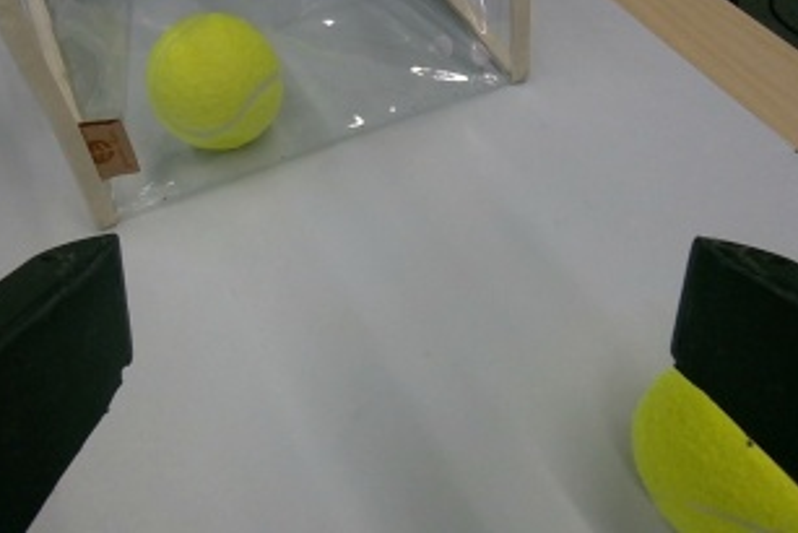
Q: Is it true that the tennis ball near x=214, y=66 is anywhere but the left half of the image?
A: no
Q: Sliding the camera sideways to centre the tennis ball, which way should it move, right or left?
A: left
